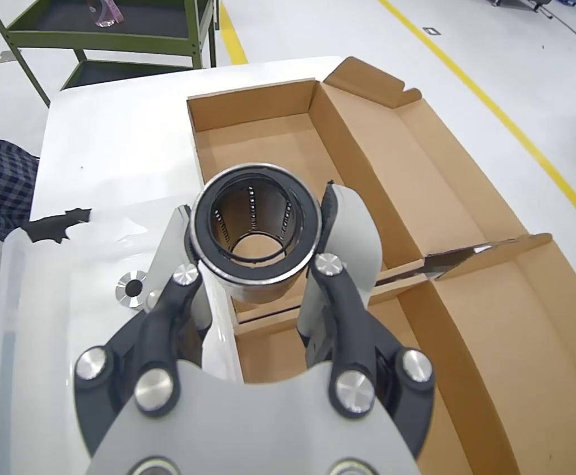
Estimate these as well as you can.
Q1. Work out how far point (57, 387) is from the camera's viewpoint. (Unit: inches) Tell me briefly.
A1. About 10.4in from the camera.

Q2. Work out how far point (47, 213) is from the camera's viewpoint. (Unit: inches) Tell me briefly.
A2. About 13.2in from the camera.

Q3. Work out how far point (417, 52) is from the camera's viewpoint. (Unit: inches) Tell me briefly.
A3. About 64.3in from the camera.

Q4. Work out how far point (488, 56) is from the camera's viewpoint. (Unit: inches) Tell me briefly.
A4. About 67.7in from the camera.

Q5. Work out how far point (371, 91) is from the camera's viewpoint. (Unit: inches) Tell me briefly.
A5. About 17.7in from the camera.

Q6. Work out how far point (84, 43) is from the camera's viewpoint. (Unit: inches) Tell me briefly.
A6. About 28.4in from the camera.

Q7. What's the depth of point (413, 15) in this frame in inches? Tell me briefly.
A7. It's roughly 73.6in from the lens.

